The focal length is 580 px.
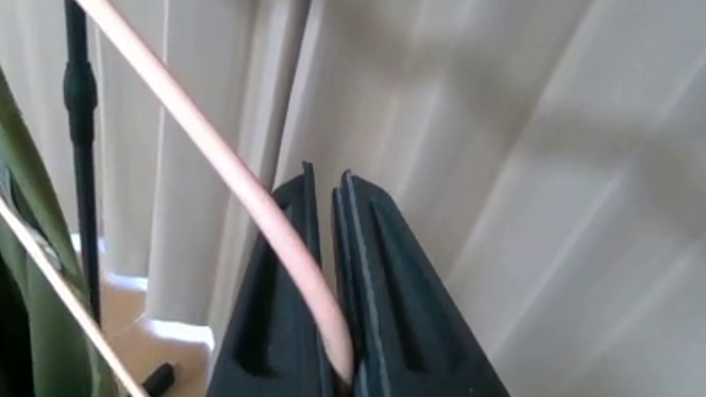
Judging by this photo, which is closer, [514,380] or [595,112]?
[595,112]

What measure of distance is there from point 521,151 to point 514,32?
0.125 m

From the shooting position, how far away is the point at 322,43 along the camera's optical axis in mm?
616

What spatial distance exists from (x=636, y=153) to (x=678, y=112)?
5.1cm

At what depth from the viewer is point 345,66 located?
625 millimetres

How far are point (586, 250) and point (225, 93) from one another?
45.5 cm

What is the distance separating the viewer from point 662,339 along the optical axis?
655 mm

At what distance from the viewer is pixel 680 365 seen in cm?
66.2

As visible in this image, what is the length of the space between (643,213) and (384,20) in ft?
1.019

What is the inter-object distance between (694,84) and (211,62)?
495 millimetres

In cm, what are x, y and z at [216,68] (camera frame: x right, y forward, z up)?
(-16.9, 69.7, 16.0)

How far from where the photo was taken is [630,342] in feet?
2.213

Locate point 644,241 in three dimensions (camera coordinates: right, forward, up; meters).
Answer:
(0.284, 0.598, -0.043)

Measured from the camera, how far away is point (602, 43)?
1.690 feet

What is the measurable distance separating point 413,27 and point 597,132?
19.7 centimetres

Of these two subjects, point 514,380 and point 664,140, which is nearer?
point 664,140

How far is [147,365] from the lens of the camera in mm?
1179

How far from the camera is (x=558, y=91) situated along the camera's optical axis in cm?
55.4

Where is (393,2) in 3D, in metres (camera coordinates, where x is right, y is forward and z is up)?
(0.037, 0.567, 0.188)

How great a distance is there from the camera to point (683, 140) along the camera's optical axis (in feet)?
1.736
